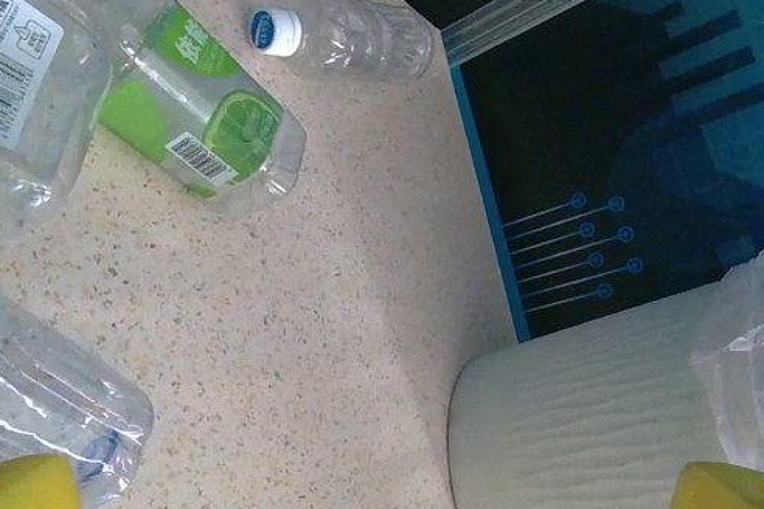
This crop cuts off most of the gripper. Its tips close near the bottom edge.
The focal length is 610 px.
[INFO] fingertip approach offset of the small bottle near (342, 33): 39 cm
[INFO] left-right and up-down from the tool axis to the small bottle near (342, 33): left: 2 cm, up: 3 cm
